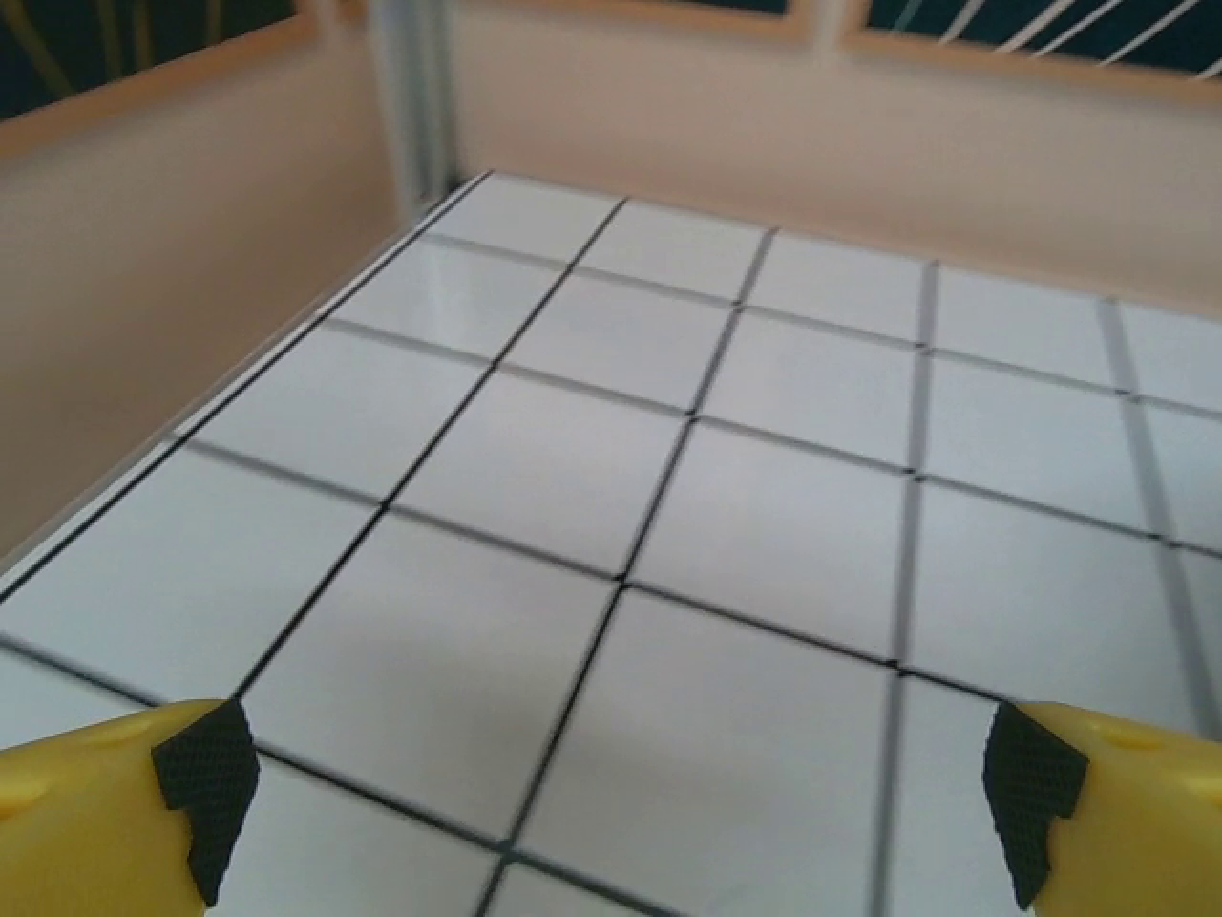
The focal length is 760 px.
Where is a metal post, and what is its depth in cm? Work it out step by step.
Pixel: (411, 96)
Endpoints: (384, 113), (455, 108)
Size in the image = √((455 - 384)² + (113 - 108)²) = 71 px
Real size ≈ 5.0 cm
Depth = focal length · real size / size in the image = 760 · 5.0 / 71 = 53.5 cm
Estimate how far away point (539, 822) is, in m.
0.214
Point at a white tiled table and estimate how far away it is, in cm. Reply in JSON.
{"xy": [764, 574], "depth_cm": 28.2}
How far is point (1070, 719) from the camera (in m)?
0.082
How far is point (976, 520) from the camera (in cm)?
30.7
